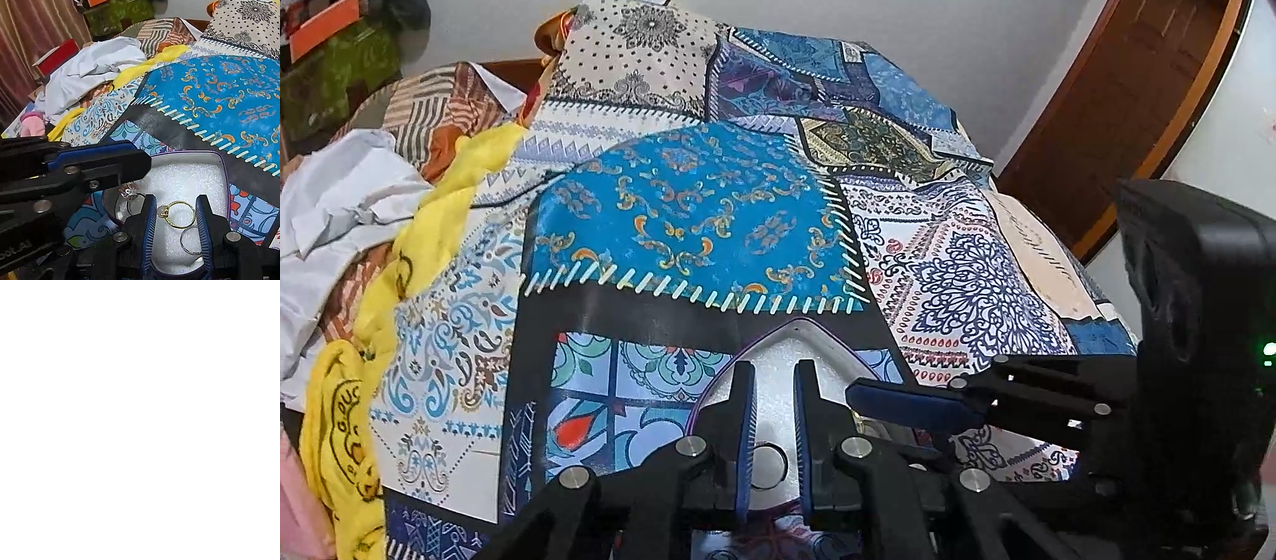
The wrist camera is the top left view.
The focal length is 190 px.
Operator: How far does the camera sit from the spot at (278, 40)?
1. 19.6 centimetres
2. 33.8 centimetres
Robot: 2
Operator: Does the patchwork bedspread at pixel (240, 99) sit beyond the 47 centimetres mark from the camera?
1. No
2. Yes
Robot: 1
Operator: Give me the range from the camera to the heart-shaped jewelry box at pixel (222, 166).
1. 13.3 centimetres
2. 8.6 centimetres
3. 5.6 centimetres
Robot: 1
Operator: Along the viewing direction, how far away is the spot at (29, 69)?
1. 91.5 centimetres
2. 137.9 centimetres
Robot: 2
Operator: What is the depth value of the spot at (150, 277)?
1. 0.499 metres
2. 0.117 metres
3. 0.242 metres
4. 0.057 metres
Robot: 2
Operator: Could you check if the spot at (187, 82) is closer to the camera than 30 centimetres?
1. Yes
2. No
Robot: 1
